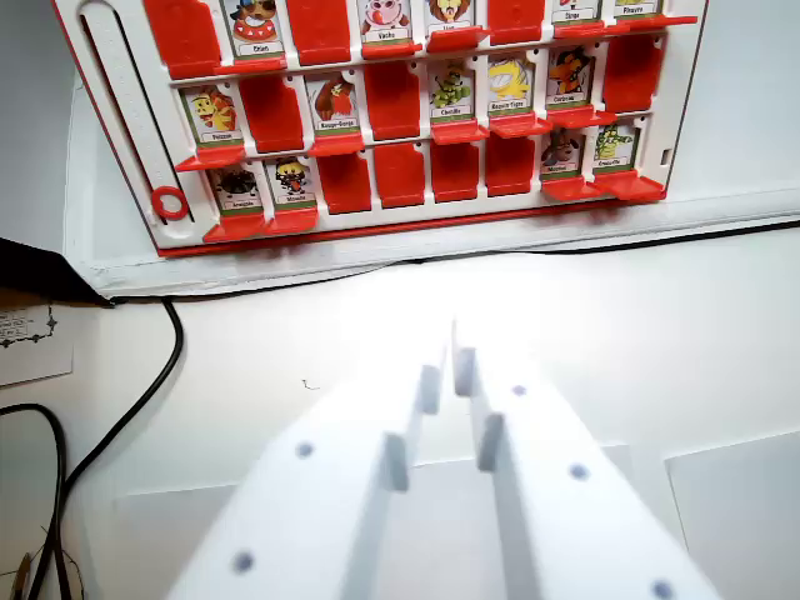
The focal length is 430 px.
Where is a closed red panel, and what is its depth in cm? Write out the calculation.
Position in the image: (631, 73)
Edge pixels: (605, 70), (659, 76)
Size in pixels = √((659 - 605)² + (76 - 70)²) = 54 px
True size ≈ 3.0 cm
Depth = focal length · true size / size in pixels = 430 · 3.0 / 54 = 23.9 cm
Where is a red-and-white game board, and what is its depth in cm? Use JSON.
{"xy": [375, 221], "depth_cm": 26.4}
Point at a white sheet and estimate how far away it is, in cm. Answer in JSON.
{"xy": [744, 513], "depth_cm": 24.3}
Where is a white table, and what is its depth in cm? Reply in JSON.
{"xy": [251, 364], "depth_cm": 26.7}
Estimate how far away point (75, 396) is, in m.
0.261
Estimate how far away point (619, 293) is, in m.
0.278
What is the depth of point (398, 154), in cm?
24.4
